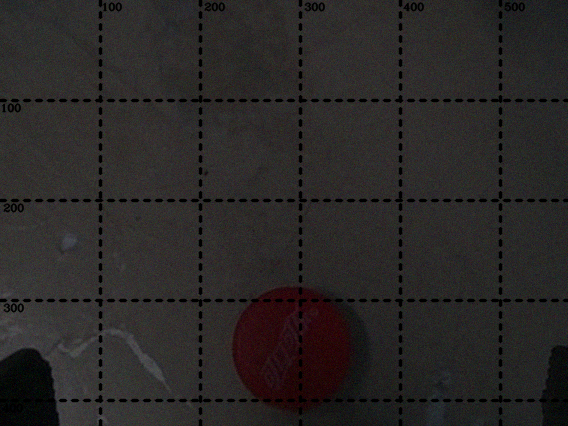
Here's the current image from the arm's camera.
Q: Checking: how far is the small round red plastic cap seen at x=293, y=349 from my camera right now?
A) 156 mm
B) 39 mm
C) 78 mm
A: A
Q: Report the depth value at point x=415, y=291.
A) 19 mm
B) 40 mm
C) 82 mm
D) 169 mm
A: D
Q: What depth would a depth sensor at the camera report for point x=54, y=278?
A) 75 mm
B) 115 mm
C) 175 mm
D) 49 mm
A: C
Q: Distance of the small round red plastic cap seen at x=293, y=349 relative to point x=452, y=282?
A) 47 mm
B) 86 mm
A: A
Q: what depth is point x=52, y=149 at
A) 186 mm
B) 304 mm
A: A
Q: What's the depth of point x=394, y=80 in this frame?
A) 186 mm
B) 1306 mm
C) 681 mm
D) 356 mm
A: A
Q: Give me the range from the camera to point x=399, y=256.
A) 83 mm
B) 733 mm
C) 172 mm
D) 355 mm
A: C
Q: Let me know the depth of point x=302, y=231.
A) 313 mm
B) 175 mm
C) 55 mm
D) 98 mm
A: B
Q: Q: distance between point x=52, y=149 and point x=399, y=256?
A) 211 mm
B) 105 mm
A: B
